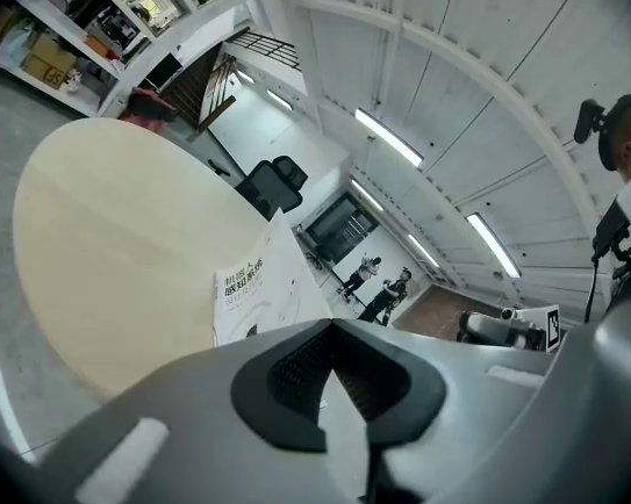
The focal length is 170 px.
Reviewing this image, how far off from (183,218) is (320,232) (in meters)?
4.777

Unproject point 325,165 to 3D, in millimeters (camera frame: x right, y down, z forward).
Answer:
(255, -2217, 4161)

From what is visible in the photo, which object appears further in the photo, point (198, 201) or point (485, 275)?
point (485, 275)

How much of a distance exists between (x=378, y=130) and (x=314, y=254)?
144.94 inches

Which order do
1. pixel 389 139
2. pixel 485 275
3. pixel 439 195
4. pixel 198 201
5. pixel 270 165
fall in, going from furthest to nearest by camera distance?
pixel 485 275 > pixel 439 195 > pixel 389 139 > pixel 270 165 > pixel 198 201

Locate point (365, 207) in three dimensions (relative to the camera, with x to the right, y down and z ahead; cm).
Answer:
(145.6, -130.0, 487.4)

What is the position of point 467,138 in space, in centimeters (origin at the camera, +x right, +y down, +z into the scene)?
(174.5, -127.7, 136.1)

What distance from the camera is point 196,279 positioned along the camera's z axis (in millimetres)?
257

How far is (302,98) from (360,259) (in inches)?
184.67

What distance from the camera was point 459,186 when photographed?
2045 millimetres

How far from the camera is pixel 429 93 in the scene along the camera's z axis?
4.231 ft

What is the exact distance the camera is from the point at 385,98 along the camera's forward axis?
1825 mm

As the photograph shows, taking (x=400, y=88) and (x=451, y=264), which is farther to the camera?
(x=451, y=264)

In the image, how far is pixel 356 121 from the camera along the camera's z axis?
2814 millimetres

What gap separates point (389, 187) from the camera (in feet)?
13.139

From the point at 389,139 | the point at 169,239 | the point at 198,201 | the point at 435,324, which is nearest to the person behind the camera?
the point at 169,239

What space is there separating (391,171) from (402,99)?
1826 millimetres

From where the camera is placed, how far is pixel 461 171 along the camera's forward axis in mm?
1802

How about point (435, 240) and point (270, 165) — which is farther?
point (435, 240)

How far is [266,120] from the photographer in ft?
13.959

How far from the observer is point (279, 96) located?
3886 mm

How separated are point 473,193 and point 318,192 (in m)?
3.577

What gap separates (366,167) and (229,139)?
13.495 ft
